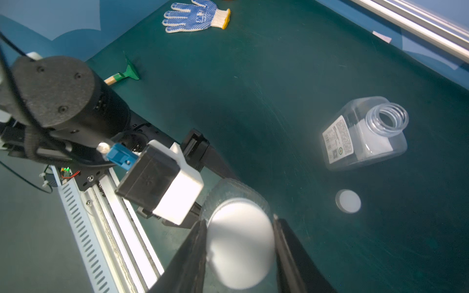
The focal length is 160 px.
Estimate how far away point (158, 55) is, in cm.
50.4
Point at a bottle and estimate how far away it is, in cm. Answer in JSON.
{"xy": [364, 137], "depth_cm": 22.1}
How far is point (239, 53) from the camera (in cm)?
46.9
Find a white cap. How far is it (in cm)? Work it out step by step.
Pixel: (240, 230)
Edges: (206, 244), (274, 242)
Size in the image = sqrt((274 - 206)**2 + (244 - 242)**2) = 68 px
Physical size ~ 3.5 cm
Distance = focal length * physical size / size in the image = 160 * 3.5 / 68 = 8.2 cm
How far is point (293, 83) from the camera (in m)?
0.42
